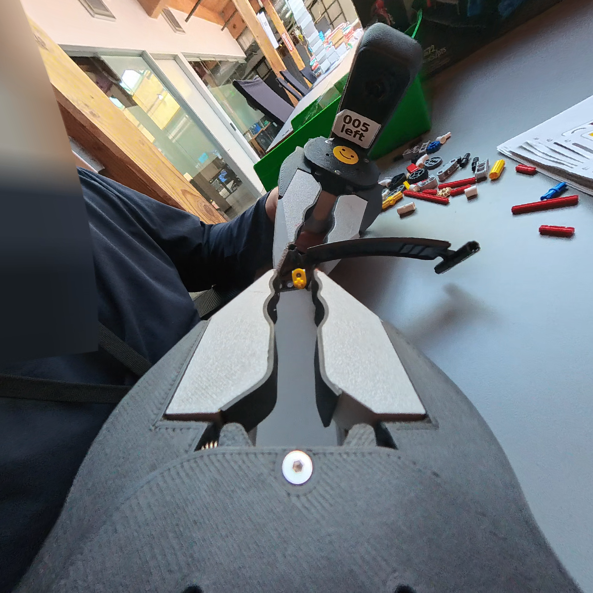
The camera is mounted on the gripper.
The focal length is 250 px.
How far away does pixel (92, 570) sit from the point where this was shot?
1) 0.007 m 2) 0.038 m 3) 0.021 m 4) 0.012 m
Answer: 2) 0.038 m
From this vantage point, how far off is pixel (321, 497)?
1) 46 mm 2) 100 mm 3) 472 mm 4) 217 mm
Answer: 1) 46 mm
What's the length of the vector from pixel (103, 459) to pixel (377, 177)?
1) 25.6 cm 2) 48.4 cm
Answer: 1) 25.6 cm
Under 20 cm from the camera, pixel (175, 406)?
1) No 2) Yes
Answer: 2) Yes
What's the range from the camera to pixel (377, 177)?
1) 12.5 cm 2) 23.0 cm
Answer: 2) 23.0 cm
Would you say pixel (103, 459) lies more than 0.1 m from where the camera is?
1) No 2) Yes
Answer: 1) No
